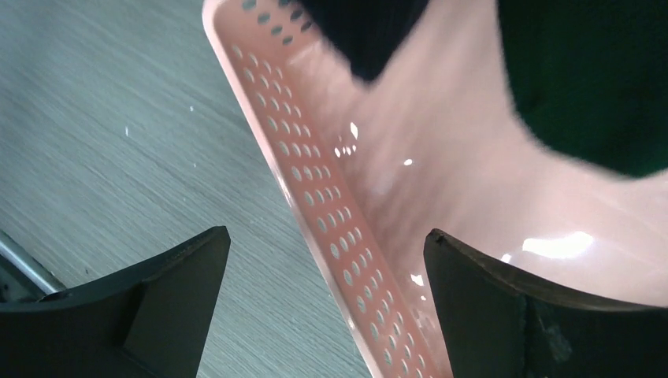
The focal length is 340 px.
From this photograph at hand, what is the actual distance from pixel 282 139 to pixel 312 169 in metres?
0.03

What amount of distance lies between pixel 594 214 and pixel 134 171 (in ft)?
1.12

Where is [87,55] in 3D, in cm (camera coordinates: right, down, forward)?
(-21.6, -12.3, 30.0)

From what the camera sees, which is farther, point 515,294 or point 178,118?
point 178,118

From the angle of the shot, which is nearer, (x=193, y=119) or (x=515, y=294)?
(x=515, y=294)

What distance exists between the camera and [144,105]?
0.938ft

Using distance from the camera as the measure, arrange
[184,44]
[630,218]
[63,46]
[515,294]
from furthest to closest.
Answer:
[63,46] > [184,44] > [630,218] > [515,294]

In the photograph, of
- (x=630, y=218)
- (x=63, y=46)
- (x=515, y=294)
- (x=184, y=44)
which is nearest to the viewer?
(x=515, y=294)

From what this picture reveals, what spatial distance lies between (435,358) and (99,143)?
1.073ft

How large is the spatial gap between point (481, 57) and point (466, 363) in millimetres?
181

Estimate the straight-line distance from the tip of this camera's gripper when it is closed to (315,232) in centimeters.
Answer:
2.4

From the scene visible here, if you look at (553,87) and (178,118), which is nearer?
(553,87)

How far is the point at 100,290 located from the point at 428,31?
222 mm

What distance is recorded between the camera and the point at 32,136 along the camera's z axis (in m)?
0.33

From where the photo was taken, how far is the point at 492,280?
86 mm

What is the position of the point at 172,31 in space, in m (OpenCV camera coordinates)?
(-0.127, -0.130, 0.273)

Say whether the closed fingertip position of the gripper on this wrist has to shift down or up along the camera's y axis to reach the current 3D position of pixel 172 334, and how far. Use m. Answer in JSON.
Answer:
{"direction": "down", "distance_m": 0.023}

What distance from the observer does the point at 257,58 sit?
0.660ft

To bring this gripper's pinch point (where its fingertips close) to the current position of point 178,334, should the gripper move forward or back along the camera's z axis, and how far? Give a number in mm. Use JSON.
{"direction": "back", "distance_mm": 48}

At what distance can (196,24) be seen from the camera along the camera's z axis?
0.873 ft

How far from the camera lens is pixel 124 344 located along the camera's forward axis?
0.07 m

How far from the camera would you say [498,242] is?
21.5 cm

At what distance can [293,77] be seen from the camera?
0.24 meters

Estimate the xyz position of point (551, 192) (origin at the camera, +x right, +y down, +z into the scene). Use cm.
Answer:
(13.5, 0.0, 20.5)

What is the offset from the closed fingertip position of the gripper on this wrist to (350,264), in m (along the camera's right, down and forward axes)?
(0.014, 0.021, 0.039)

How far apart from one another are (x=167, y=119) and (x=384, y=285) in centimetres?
21.7

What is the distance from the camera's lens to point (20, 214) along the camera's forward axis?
1.114ft
